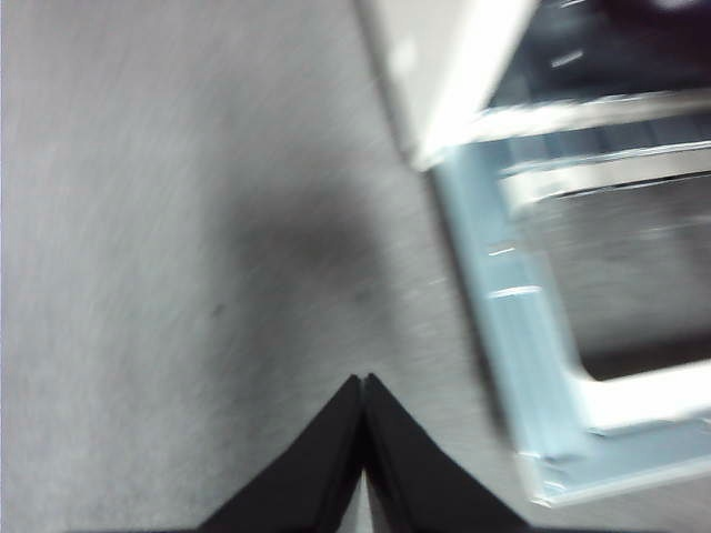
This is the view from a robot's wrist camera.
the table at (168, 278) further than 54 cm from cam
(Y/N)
N
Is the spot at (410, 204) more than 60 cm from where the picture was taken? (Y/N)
N
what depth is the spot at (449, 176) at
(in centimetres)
approximately 25.9 cm
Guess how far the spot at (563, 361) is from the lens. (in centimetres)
approximately 21.9 cm
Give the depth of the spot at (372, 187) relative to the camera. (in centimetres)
approximately 29.0 cm
